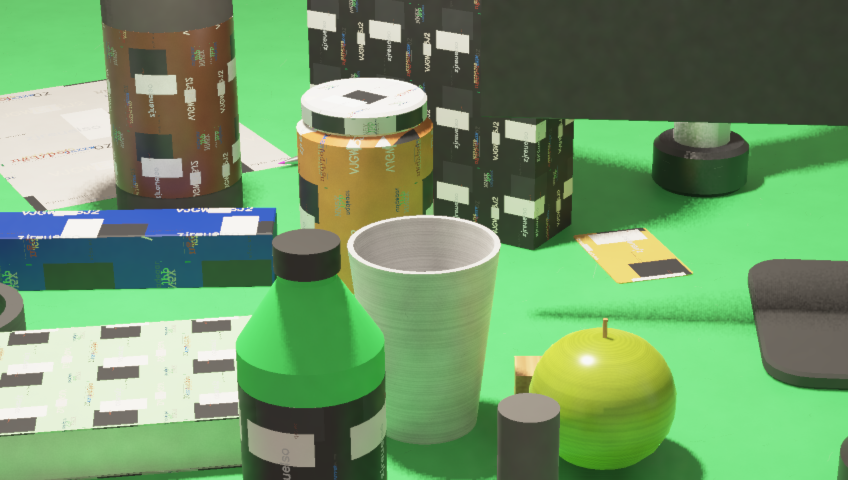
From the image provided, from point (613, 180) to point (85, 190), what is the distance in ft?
1.311

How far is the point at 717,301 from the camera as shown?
105.0 centimetres

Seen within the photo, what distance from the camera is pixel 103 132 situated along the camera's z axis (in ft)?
4.497

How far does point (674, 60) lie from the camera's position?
955 mm

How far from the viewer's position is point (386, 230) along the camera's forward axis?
899 mm

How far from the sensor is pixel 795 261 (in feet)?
3.552

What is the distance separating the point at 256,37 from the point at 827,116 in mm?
803

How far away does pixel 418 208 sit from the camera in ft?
3.426

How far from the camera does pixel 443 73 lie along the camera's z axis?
3.673 feet

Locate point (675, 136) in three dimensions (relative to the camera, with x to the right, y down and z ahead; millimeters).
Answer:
(188, -77, 1231)

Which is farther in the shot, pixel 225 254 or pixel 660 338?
pixel 225 254

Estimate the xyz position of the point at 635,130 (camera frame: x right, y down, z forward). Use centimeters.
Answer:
(17.5, -9.1, 136.5)

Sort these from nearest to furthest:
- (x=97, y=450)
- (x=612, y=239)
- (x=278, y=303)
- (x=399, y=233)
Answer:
(x=278, y=303) < (x=97, y=450) < (x=399, y=233) < (x=612, y=239)

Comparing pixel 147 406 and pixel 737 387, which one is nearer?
pixel 147 406

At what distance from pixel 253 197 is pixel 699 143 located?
333 mm

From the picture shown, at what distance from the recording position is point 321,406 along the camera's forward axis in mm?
720

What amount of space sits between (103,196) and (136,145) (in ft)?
0.451
